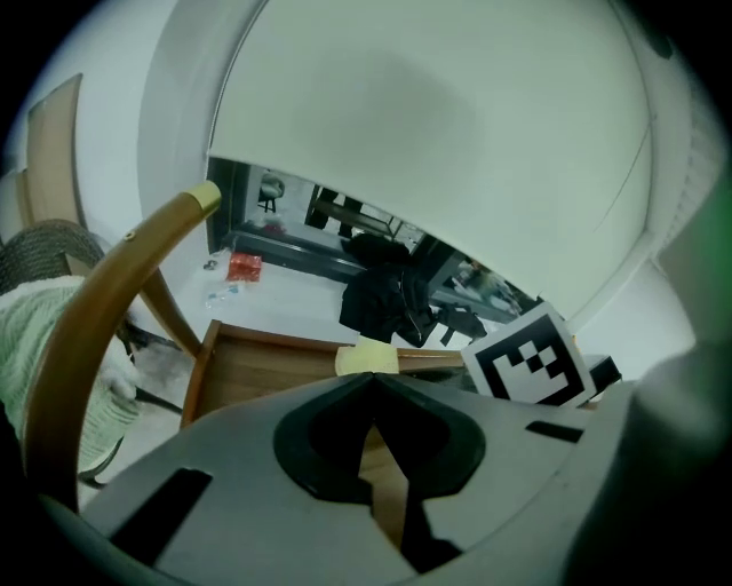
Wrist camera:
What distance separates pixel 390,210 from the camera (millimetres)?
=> 456 mm.
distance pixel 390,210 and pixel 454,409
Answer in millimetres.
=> 485 mm.
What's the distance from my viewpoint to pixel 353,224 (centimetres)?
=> 119.9 cm.
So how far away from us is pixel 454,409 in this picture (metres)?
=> 0.057 m.
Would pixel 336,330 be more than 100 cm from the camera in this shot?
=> Nope.
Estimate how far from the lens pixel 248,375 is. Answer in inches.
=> 5.6 in.
